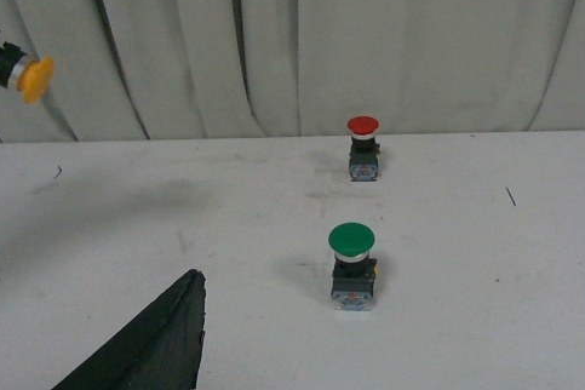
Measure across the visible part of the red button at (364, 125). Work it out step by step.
Real size ≈ 3.6 cm
Opposite edges: (348, 125), (378, 125)
Size in the image = 378 - 348 = 30 px
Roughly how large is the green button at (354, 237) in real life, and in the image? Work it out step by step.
Real size ≈ 3.5 cm
Opposite edges: (331, 246), (371, 231)
Size in the image = √((371 - 331)² + (246 - 231)²) = 43 px
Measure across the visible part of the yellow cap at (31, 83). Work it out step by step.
Real size ≈ 3.6 cm
Opposite edges: (23, 100), (47, 56)
Size in the image = √((47 - 23)² + (100 - 56)²) = 50 px
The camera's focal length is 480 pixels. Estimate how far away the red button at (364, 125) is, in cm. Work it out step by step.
Depth = focal length · real size / size in the image = 480 · 3.6 / 30 = 57.6 cm
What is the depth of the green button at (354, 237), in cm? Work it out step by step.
Depth = focal length · real size / size in the image = 480 · 3.5 / 43 = 39.1 cm
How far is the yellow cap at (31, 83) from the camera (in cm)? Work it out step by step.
Depth = focal length · real size / size in the image = 480 · 3.6 / 50 = 34.6 cm
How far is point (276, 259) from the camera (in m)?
0.49
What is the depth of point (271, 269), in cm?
47.5
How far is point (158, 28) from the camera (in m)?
0.60
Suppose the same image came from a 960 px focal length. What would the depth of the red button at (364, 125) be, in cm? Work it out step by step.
Depth = focal length · real size / size in the image = 960 · 3.6 / 30 = 115.2 cm
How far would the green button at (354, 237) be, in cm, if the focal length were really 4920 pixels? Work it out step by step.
Depth = focal length · real size / size in the image = 4920 · 3.5 / 43 = 400.5 cm
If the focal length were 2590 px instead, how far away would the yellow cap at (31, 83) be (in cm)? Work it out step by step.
Depth = focal length · real size / size in the image = 2590 · 3.6 / 50 = 186.5 cm
